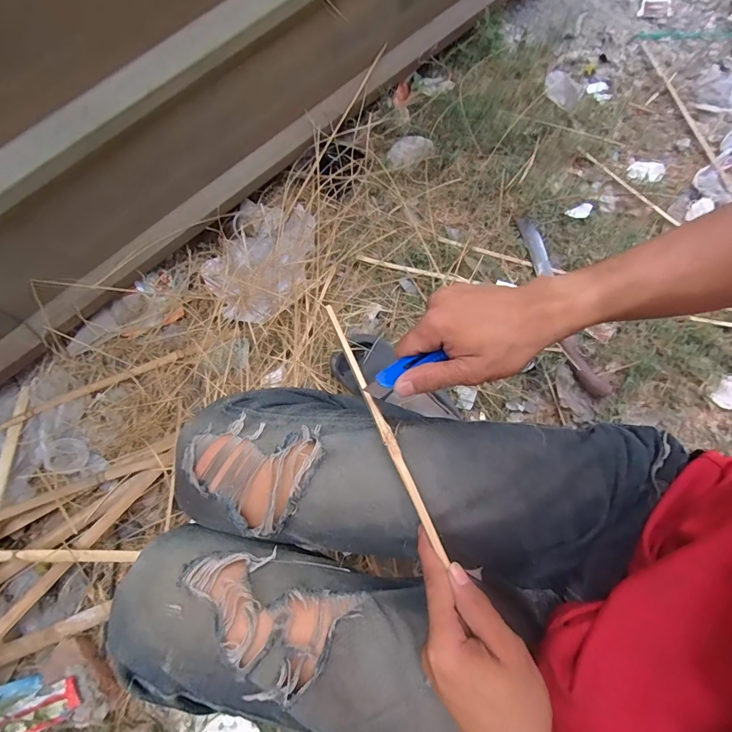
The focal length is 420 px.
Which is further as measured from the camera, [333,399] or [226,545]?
[333,399]

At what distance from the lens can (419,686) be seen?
1.065 ft

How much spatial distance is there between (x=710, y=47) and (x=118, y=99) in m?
1.300

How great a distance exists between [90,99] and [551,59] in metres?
1.038

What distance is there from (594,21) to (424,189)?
25.60 inches

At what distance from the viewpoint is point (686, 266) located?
324mm

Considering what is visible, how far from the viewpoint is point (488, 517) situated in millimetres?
363

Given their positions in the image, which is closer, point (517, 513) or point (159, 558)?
point (159, 558)

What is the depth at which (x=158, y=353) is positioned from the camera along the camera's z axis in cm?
87.7

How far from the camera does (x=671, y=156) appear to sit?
927mm

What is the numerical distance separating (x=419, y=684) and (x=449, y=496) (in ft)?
0.468

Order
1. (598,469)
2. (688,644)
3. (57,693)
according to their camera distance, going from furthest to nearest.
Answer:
(57,693) > (598,469) > (688,644)

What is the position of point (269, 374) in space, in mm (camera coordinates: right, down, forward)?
(-193, 16, 835)

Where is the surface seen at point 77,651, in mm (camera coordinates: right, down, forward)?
(-475, 469, 689)

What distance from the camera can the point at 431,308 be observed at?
13.34 inches

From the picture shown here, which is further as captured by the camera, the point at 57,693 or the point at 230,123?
the point at 230,123

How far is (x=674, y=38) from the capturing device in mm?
1016

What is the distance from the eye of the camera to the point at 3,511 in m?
0.739

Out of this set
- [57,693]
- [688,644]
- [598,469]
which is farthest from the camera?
[57,693]

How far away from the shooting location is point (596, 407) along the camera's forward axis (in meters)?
0.763

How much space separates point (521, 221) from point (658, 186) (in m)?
0.310

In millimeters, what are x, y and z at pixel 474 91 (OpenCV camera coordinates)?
(258, -652, 995)

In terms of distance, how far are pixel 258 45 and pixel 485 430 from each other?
838 millimetres
